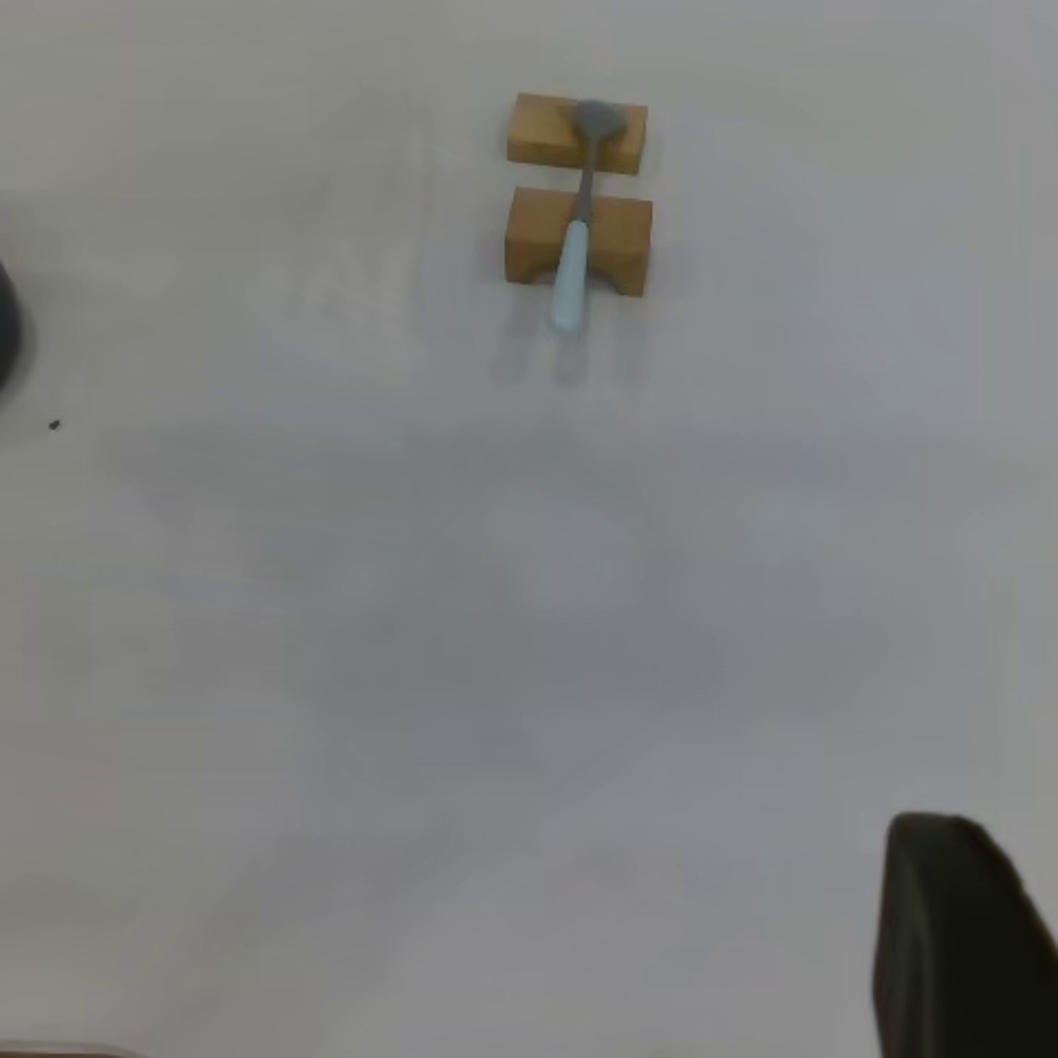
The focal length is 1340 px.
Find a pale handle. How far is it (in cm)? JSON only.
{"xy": [569, 287], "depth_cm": 56.5}
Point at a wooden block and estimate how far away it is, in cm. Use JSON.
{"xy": [545, 137], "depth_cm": 61.9}
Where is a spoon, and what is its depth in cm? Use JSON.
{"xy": [598, 120], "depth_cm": 62.3}
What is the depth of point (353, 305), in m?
0.585
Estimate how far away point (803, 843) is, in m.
0.472
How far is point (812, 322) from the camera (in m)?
0.582
